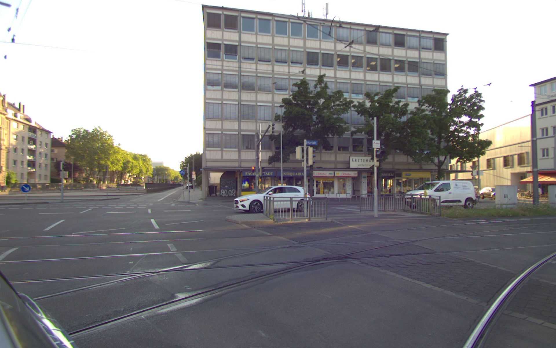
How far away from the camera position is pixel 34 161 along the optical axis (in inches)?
2912

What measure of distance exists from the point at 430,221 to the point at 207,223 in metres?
9.16

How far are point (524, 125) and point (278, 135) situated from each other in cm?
3982

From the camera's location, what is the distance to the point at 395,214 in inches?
581

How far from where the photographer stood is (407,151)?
92.5 ft

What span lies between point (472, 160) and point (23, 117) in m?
92.1

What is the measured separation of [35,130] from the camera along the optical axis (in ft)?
247

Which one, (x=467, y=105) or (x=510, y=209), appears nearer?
(x=510, y=209)

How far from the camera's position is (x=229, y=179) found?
33.2 meters

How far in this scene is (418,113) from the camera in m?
29.4

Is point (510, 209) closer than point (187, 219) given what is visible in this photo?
No

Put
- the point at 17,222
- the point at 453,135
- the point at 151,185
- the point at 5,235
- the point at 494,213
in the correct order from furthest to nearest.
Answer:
the point at 151,185
the point at 453,135
the point at 494,213
the point at 17,222
the point at 5,235

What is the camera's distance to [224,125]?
1185 inches

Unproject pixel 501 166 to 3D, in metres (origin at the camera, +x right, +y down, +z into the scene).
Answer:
(39.43, -1.08, 50.09)

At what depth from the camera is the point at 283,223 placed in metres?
11.1

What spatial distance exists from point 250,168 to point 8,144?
64.8 m

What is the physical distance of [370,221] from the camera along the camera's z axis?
11.9 meters

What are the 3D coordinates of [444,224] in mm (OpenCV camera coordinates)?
(6615, 1946, 11151)

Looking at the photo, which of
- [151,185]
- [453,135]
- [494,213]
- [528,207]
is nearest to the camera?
[494,213]

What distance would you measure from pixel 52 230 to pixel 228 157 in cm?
2103

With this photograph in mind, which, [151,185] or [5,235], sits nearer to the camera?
[5,235]

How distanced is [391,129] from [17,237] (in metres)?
25.6

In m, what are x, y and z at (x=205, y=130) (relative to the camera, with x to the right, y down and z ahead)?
(-7.05, -4.20, 29.69)
